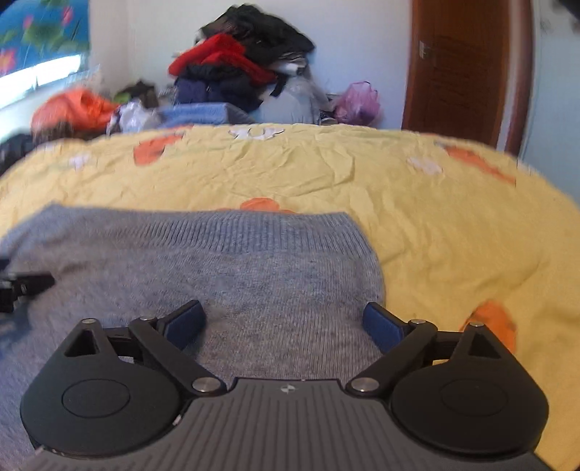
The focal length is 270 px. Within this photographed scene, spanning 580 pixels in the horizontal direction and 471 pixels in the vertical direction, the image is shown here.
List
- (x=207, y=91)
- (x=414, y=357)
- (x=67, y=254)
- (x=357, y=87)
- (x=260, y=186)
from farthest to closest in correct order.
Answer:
1. (x=357, y=87)
2. (x=207, y=91)
3. (x=260, y=186)
4. (x=67, y=254)
5. (x=414, y=357)

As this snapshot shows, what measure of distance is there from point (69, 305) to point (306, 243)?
0.171m

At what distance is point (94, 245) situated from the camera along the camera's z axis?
188 mm

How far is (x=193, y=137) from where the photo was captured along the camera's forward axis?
1.469ft

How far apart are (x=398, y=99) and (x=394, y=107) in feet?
0.263

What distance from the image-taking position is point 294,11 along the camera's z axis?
1516 millimetres

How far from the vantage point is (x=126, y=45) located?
1834mm

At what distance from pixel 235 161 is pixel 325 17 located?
201.7 cm

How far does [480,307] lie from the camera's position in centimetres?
14.2

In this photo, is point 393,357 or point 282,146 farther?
point 282,146

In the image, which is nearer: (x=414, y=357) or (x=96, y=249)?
(x=414, y=357)

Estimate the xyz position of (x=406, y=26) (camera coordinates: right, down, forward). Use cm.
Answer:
(91.0, -164.3, 140.0)

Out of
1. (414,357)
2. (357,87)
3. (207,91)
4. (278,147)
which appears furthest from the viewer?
(357,87)

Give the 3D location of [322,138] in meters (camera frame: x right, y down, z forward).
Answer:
(0.060, -0.174, 0.426)

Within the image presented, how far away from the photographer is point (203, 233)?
0.200 metres

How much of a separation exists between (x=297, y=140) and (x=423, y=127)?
1.930 metres

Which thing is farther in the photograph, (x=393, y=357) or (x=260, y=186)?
(x=260, y=186)

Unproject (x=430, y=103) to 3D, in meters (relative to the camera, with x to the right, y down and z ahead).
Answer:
(1.124, -1.085, 1.685)

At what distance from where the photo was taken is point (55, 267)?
0.158m

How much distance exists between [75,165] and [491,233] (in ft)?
2.073

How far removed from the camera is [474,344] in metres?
0.070

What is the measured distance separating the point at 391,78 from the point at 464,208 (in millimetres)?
1997

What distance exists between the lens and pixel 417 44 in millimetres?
1431
